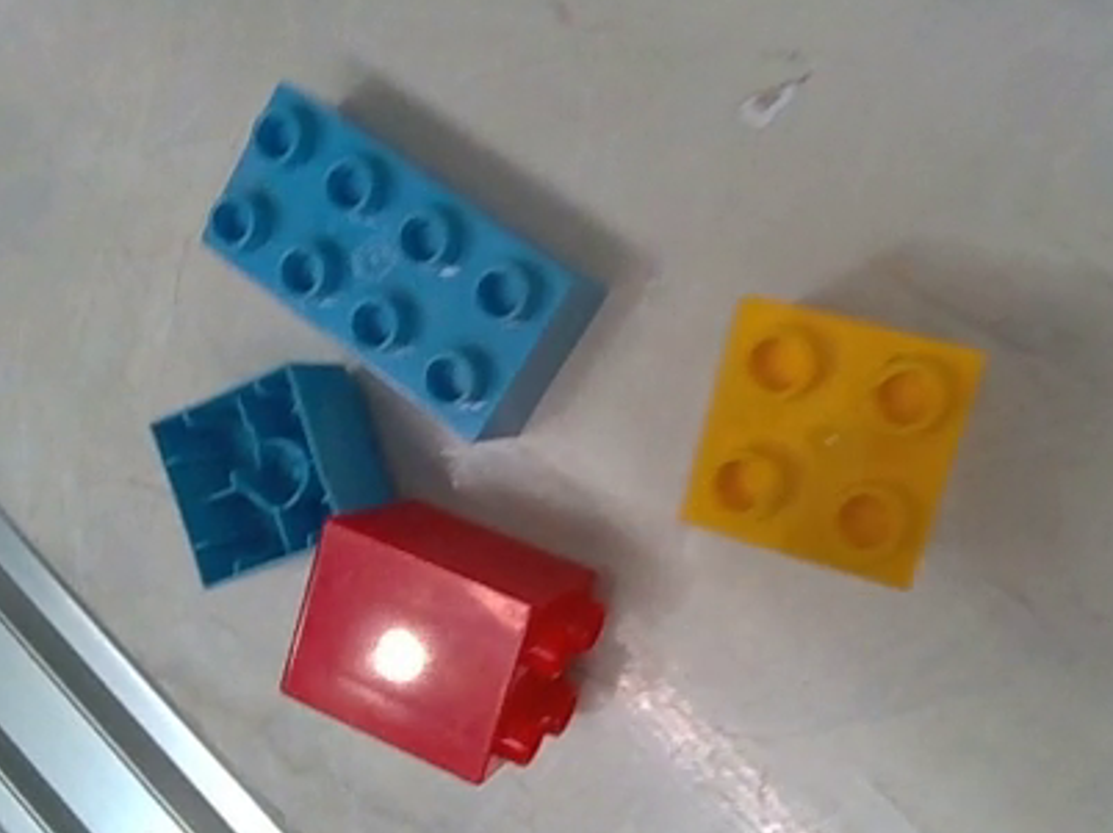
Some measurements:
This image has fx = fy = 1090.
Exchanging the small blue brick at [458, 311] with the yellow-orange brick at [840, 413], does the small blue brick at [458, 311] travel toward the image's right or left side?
right
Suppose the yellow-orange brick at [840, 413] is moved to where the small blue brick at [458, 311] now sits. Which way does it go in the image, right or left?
left
